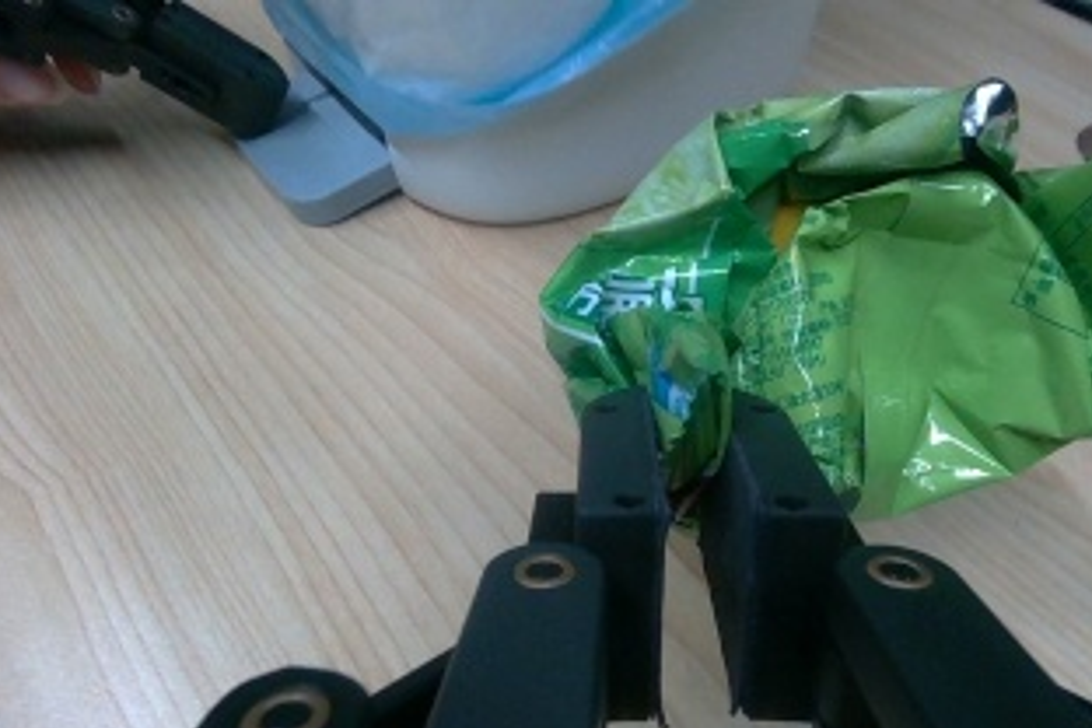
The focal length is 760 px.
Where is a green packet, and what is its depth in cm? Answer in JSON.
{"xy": [960, 302], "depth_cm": 12.2}
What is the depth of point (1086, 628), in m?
0.180
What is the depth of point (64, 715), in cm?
15.8
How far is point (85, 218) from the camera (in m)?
0.250
